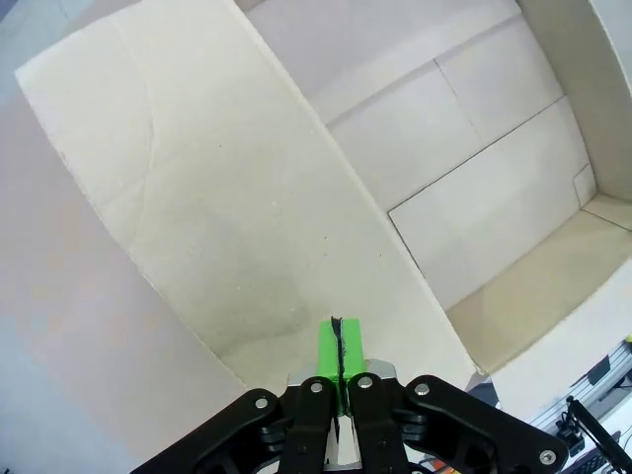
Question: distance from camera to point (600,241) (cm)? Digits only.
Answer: 27.2

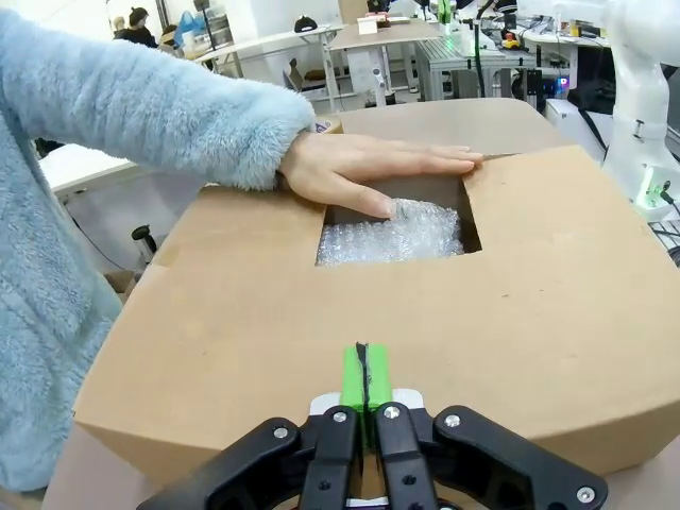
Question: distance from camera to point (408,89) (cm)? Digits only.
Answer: 365.2

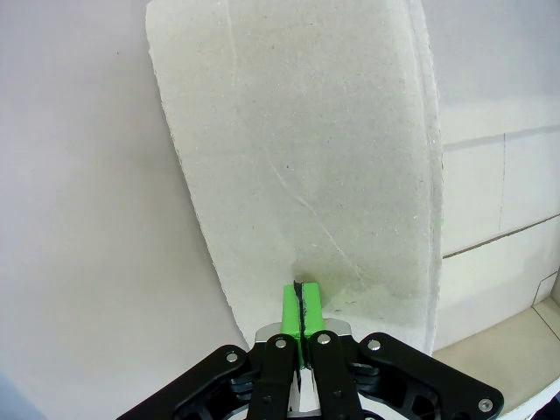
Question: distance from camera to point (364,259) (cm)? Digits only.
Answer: 14.8

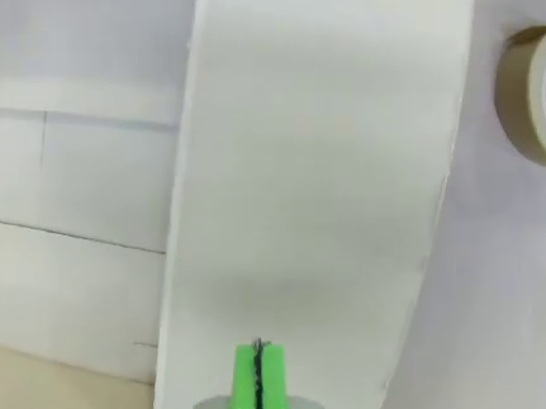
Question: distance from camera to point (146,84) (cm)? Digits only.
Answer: 30.7

